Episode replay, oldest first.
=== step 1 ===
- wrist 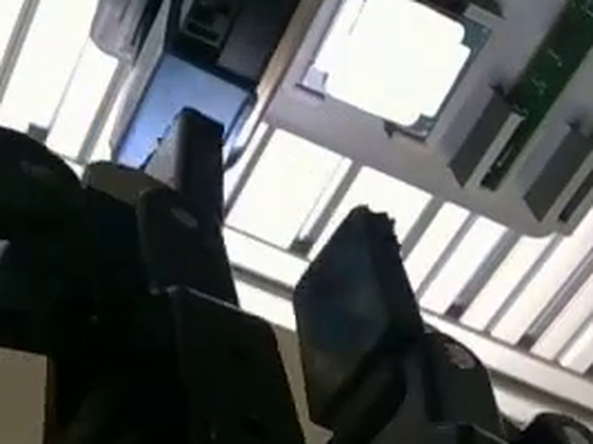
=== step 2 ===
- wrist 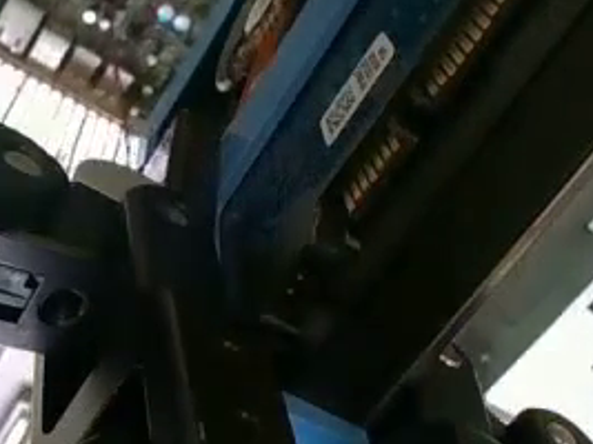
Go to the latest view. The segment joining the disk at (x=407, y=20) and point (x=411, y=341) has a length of 0.038 metres.
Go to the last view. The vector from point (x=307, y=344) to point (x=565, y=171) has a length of 0.036 metres.
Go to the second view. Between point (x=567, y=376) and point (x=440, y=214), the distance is 0.299 metres.
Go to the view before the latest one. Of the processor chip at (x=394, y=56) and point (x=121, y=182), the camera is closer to point (x=121, y=182).
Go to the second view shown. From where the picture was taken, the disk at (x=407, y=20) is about 0.107 metres away.
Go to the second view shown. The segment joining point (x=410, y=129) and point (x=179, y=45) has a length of 0.359 metres.
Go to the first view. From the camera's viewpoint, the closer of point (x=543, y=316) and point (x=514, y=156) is point (x=514, y=156).
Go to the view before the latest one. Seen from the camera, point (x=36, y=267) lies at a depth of 0.097 metres.
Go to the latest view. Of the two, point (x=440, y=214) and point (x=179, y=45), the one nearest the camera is point (x=440, y=214).
